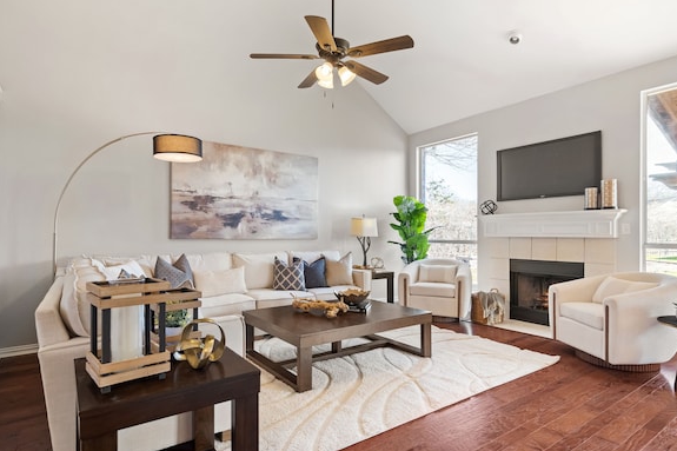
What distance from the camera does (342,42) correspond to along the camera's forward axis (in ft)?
9.51

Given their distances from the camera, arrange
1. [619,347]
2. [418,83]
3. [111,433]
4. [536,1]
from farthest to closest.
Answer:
1. [418,83]
2. [536,1]
3. [619,347]
4. [111,433]

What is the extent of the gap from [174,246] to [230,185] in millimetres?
994

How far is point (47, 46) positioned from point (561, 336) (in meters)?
5.67

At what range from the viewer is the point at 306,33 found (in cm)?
519

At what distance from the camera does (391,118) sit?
6.59m

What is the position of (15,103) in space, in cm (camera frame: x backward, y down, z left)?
(-377, -117, 308)

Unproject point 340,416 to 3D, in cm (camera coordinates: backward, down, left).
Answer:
(-238, 116, -1)

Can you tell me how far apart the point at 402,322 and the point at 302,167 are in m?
3.02

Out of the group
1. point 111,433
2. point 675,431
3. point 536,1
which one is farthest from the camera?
point 536,1

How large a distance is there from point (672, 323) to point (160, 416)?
339cm

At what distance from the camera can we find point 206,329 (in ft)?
6.89

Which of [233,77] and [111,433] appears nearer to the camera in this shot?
[111,433]

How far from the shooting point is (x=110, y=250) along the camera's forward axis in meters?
4.21

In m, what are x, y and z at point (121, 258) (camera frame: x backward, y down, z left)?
(-4.05, 0.34, 2.23)

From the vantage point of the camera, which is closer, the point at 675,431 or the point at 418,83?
the point at 675,431

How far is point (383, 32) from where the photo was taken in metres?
4.84

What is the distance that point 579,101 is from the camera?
466 centimetres

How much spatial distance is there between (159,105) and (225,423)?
12.2 feet

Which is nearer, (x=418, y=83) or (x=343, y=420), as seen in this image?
(x=343, y=420)

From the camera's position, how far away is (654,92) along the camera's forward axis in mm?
4161

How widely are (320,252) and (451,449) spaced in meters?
3.51

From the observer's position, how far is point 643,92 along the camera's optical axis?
165 inches
